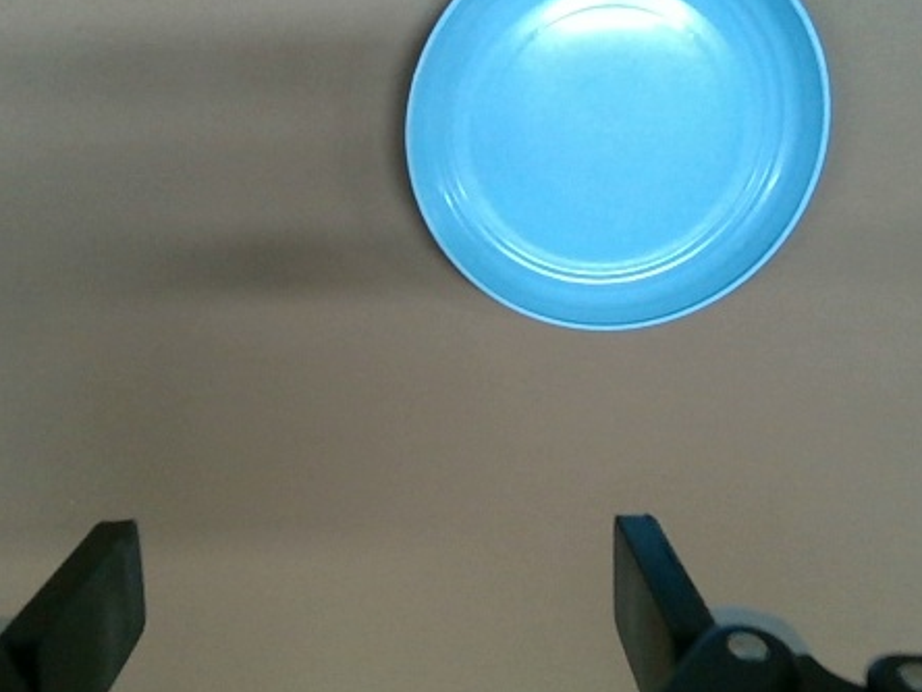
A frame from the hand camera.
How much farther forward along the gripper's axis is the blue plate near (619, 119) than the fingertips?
Approx. 24.1 centimetres.
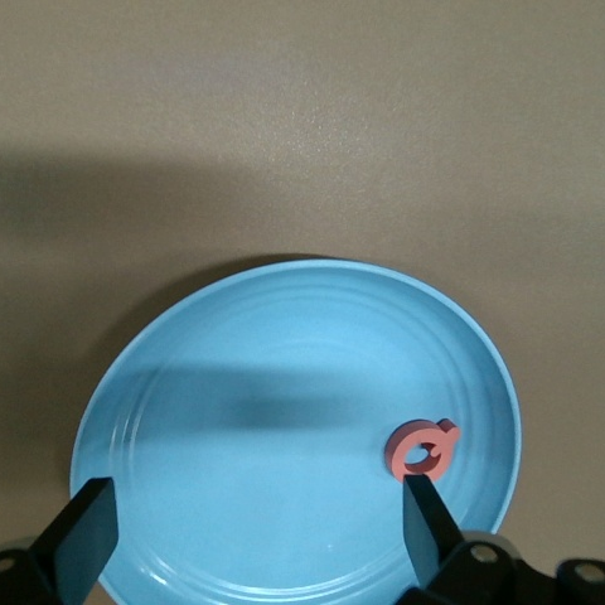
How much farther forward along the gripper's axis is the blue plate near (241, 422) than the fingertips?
Approx. 5.7 centimetres.
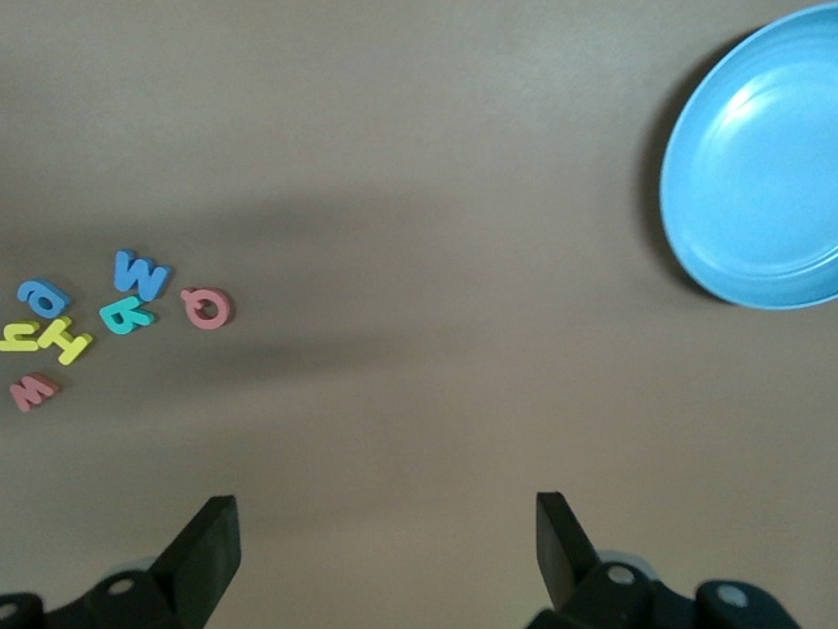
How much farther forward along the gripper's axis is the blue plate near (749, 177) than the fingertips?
Approx. 21.2 centimetres.
